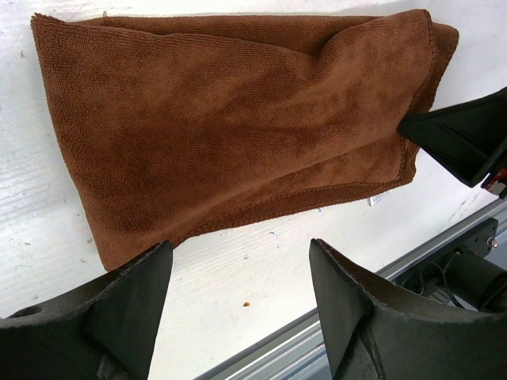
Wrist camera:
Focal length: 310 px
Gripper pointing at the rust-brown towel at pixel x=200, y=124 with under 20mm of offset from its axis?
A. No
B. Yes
A
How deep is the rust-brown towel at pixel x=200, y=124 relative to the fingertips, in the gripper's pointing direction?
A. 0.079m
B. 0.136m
A
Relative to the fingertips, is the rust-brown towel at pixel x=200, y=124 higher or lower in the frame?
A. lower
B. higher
B
